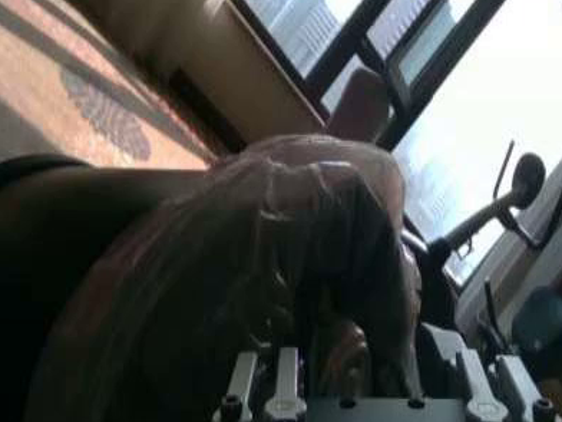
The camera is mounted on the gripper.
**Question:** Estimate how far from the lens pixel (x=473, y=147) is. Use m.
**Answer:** Somewhere near 3.40 m.

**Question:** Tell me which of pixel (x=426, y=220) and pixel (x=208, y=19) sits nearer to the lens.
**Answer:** It's pixel (x=208, y=19).

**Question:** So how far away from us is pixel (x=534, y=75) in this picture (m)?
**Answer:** Approximately 3.30 m.

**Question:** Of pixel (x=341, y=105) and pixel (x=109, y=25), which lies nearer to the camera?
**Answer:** It's pixel (x=109, y=25).

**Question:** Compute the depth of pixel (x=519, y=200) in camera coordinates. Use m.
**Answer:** The depth is 2.43 m.

